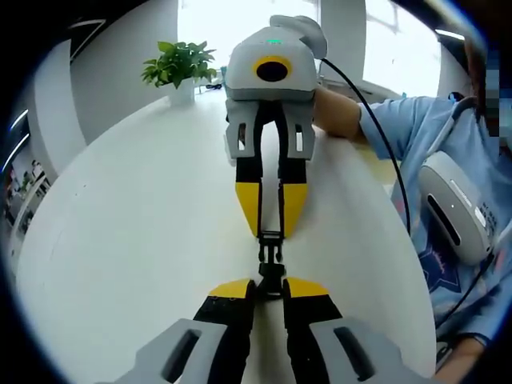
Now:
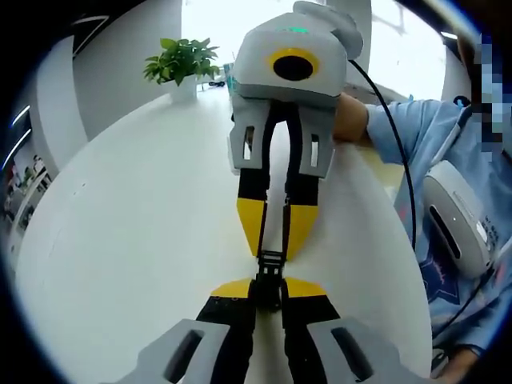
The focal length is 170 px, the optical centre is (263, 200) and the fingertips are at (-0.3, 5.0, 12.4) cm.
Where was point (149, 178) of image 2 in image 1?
[150, 176]
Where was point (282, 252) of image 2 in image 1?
[279, 231]
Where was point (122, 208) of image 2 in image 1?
[123, 206]
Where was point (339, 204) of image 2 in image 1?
[331, 191]
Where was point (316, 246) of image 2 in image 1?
[311, 227]
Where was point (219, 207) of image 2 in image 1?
[218, 204]
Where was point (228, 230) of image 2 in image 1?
[227, 226]
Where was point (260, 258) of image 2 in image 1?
[260, 237]
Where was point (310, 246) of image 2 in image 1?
[306, 226]
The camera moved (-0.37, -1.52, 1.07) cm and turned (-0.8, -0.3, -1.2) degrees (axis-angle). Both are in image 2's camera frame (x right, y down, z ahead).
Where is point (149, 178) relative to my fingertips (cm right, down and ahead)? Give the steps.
In image 1: (150, 176)
Lens distortion: too large to triangulate
Depth ≈ 22.7 cm
Right of the camera ≈ -18.4 cm
Down from the camera ≈ -3.7 cm
From the fingertips = (right, down, depth) − fingertips = (-18.4, -3.7, 22.7) − (-0.3, 5.0, 12.4) = (-18.1, -8.7, 10.3) cm
Between the fingers? no
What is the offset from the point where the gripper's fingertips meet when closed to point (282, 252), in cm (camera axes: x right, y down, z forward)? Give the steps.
In image 1: (279, 231)
Lens distortion: too large to triangulate
Depth ≈ 13.4 cm
Right of the camera = (x − centre x) × depth / focal length = (282 − 263) × 13.4 / 170 = 1.5 cm
Down from the camera = (y − centre y) × depth / focal length = (252 − 200) × 13.4 / 170 = 4.1 cm
From the fingertips = (right, down, depth) − fingertips = (1.5, 4.1, 13.4) − (-0.3, 5.0, 12.4) = (1.8, -0.9, 1.0) cm
Between the fingers? maybe
